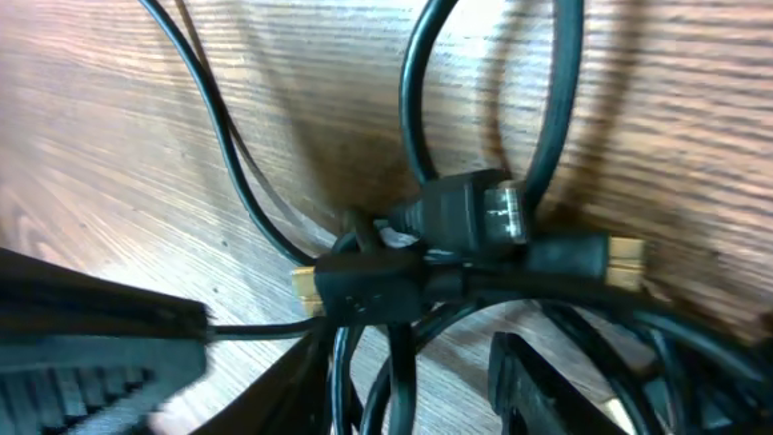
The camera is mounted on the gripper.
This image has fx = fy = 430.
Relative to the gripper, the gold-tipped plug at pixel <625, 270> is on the right.
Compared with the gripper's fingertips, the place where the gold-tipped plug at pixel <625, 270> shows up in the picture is higher.
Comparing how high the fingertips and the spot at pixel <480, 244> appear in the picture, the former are lower.
